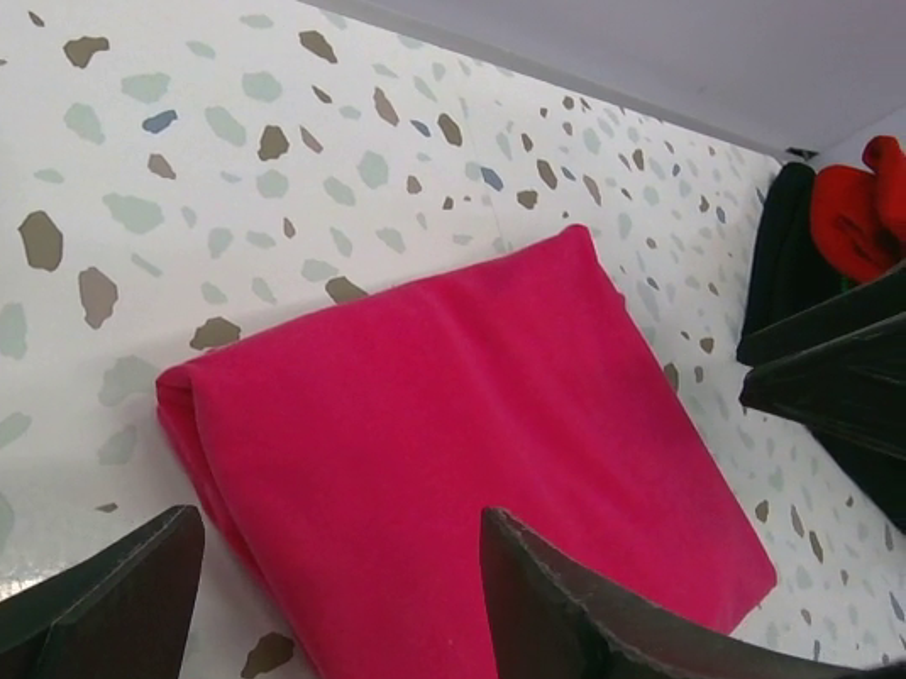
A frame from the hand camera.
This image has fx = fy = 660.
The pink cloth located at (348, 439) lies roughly 6.8 cm from the fingertips.
